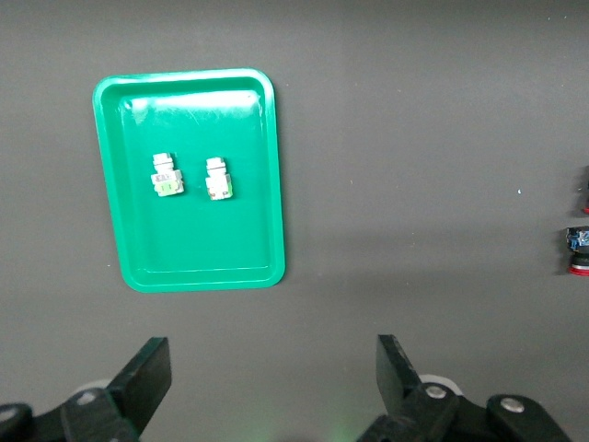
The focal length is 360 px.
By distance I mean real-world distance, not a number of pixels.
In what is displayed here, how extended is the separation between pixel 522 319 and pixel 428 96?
414 mm

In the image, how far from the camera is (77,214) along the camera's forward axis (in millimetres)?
579

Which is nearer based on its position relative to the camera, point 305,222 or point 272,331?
point 305,222

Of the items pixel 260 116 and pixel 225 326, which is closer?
pixel 260 116

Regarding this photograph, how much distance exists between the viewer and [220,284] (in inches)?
22.79

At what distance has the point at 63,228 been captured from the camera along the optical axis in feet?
1.919

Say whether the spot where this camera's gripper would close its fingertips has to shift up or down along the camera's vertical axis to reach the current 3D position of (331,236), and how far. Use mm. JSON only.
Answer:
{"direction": "up", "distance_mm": 44}

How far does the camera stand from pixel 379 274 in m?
0.597

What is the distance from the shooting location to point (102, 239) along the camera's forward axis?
0.589 meters

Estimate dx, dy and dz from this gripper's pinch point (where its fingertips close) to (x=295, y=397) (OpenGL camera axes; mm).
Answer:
(8, -255, -490)

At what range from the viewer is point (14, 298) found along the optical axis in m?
0.614

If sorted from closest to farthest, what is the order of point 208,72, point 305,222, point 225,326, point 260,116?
point 208,72 → point 260,116 → point 305,222 → point 225,326

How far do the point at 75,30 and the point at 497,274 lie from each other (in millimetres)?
760

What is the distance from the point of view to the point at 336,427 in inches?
26.31

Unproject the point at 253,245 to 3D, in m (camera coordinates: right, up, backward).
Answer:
(-0.072, -0.034, -0.587)

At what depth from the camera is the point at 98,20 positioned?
1.685 ft

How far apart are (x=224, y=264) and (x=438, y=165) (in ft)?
1.247

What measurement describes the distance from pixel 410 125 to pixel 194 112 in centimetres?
33.0

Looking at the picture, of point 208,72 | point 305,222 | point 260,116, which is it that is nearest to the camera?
point 208,72

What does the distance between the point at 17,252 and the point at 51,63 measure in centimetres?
31.4

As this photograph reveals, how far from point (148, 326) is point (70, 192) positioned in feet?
0.848

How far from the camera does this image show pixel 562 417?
658 mm

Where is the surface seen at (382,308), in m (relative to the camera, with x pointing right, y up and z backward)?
(0.146, -0.142, -0.611)

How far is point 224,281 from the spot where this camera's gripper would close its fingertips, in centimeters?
43.0

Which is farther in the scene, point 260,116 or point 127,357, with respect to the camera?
point 127,357

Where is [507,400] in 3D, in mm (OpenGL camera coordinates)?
(57, -47, -96)

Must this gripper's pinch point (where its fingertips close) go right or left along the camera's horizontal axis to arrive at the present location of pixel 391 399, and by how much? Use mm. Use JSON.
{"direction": "right", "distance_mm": 44}
